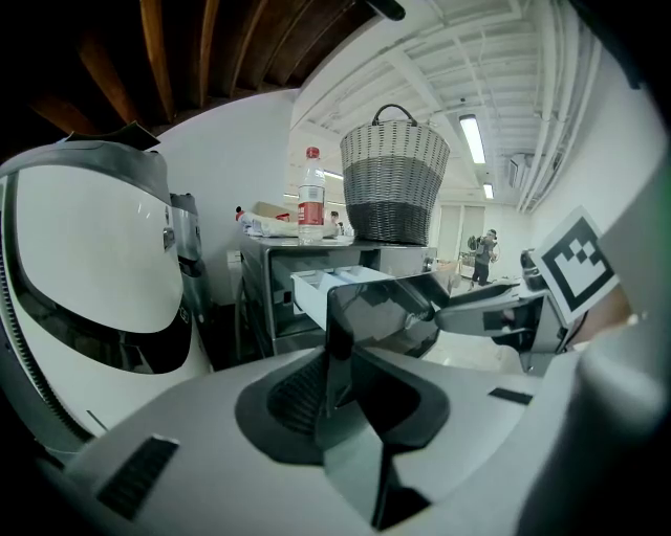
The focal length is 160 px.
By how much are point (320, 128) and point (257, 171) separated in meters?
1.673

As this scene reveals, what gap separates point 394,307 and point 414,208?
480 mm

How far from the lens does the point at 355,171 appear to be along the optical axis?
51.0 centimetres

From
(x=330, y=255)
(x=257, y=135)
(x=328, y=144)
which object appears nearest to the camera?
(x=330, y=255)

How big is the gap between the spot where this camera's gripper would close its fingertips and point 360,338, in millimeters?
15

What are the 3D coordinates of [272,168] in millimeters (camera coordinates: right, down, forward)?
(-654, -1040, 1417)

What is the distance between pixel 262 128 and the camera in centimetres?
118.5

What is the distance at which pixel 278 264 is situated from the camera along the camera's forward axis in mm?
208

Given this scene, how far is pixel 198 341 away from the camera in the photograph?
429 millimetres

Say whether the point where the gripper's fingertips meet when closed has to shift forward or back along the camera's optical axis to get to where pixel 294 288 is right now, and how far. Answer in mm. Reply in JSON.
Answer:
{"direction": "forward", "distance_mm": 121}

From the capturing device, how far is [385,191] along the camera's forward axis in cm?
47.5

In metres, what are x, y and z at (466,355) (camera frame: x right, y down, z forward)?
(1.447, 0.974, 1.309)

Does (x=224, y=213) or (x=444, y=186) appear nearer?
(x=224, y=213)

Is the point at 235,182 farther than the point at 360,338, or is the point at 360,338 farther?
the point at 235,182

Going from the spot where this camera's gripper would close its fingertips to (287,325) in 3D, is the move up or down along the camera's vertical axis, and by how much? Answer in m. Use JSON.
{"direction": "down", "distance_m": 0.035}

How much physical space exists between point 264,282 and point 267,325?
0.225 ft

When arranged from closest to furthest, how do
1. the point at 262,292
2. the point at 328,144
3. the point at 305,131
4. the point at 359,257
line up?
the point at 262,292 < the point at 359,257 < the point at 305,131 < the point at 328,144

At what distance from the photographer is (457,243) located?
401.6cm

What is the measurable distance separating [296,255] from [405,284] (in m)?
0.152

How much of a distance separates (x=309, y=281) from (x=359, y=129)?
550 mm

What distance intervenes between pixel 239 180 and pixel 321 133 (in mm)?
1848

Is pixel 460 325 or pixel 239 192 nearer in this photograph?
pixel 460 325

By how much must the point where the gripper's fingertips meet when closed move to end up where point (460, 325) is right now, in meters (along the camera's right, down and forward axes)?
(0.127, 0.008, 0.027)

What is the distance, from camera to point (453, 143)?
1.688 meters

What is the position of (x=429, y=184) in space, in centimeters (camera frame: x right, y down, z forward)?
(33.4, -29.5, 47.3)

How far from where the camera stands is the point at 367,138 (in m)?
0.438

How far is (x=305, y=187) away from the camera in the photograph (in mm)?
335
